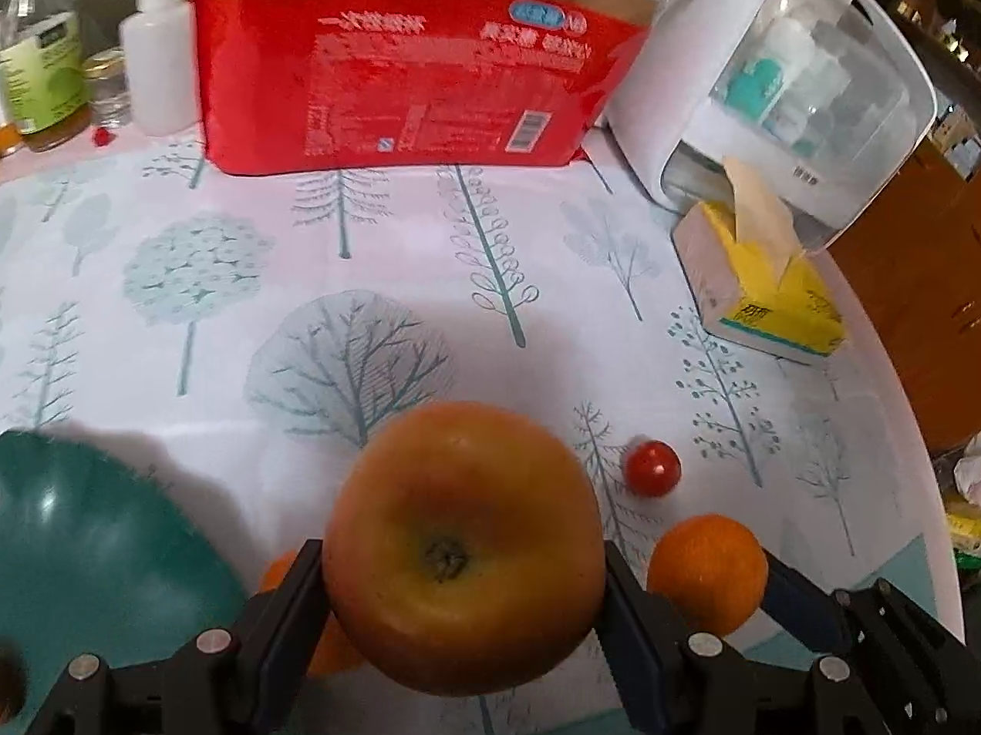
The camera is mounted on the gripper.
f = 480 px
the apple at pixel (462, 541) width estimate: 5.9 cm
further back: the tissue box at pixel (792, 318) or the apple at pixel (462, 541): the tissue box
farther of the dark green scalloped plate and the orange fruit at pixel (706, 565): the dark green scalloped plate
